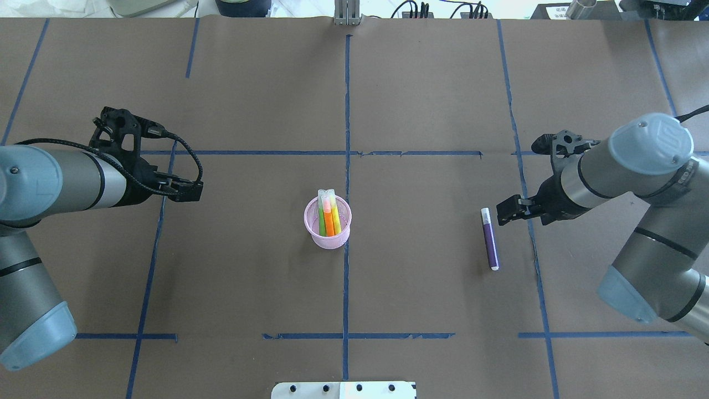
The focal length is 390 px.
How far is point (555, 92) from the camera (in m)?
0.97
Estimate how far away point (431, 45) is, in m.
1.02
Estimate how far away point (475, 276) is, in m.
0.80
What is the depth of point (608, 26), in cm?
103.4
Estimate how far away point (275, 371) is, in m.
0.73
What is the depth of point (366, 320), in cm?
76.7
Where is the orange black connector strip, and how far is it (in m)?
(417, 14), 1.125 m
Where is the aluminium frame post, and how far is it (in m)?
(345, 12), 0.994 m
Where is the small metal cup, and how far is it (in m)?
(578, 9), 1.074 m
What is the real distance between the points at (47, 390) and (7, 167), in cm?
56.3
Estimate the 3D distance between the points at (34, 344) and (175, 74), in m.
0.73
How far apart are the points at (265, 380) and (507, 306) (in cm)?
49.3
